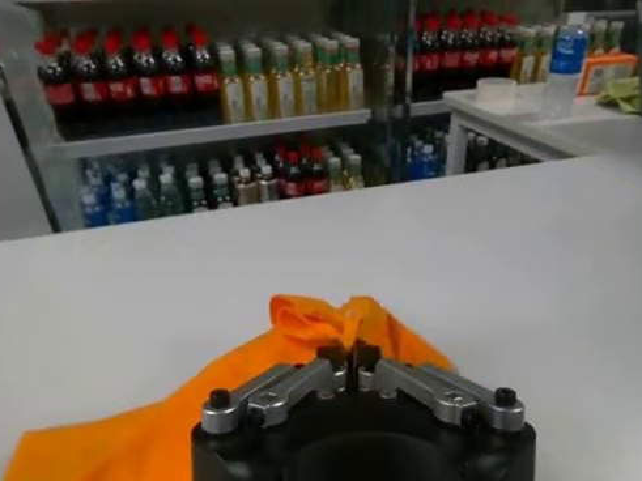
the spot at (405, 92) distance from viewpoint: 1.22 m
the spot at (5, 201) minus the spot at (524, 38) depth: -0.24 m
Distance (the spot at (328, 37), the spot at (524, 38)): 0.64 m
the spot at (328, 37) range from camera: 1.31 m
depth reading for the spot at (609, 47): 1.50 m
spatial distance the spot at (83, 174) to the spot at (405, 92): 1.02 m
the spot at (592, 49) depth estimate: 1.46 m
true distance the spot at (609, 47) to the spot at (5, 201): 1.97 m
